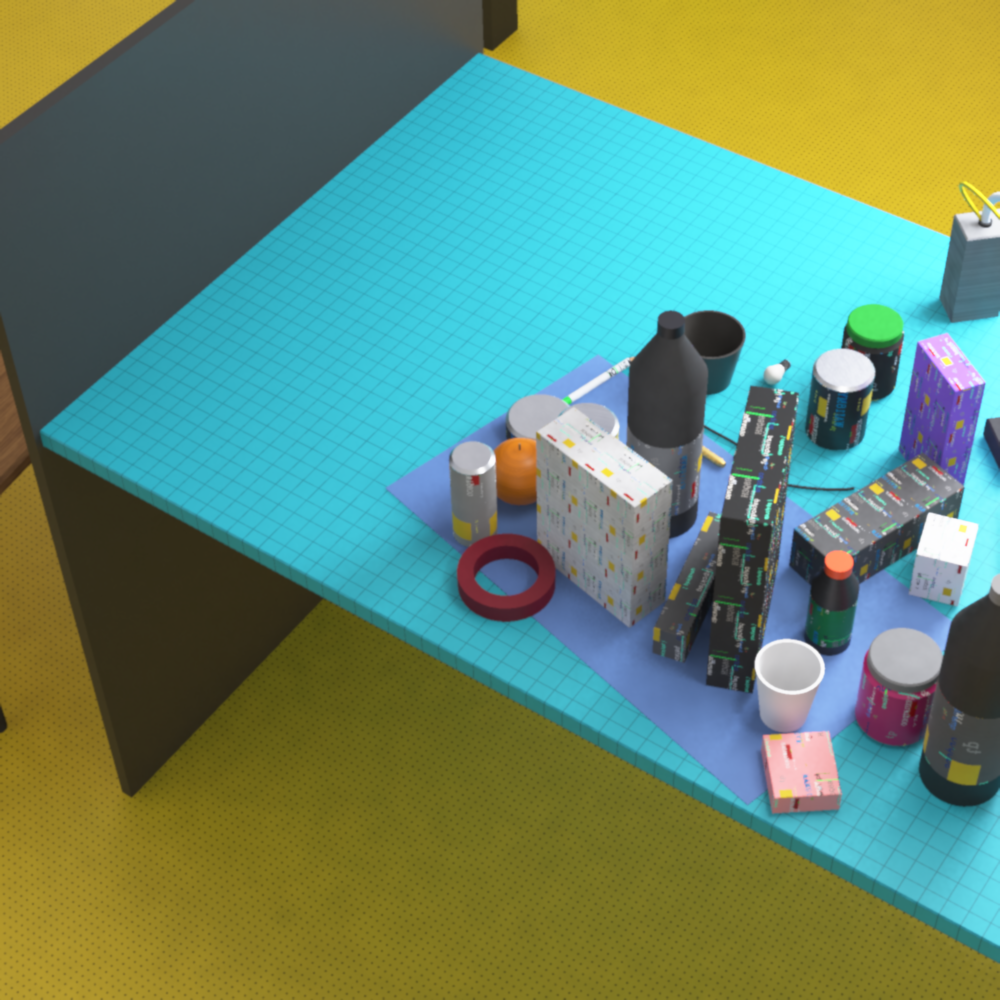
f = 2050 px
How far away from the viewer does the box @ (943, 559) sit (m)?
About 2.29 m
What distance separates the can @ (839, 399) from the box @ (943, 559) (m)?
About 0.26 m
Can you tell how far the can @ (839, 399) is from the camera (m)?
About 2.44 m
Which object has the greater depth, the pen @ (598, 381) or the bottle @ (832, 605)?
The pen
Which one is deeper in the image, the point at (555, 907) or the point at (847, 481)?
The point at (555, 907)
